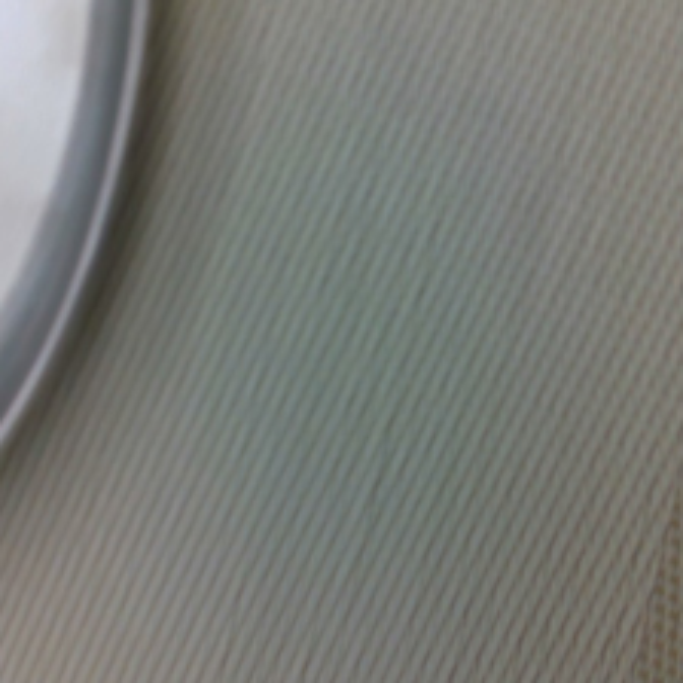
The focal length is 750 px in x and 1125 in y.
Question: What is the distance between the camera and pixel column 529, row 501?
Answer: 14.7 cm

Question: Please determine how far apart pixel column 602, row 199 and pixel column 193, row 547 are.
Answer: 9.3 cm

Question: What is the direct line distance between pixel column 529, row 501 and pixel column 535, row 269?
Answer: 3.0 cm

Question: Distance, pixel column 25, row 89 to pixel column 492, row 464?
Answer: 10.7 cm

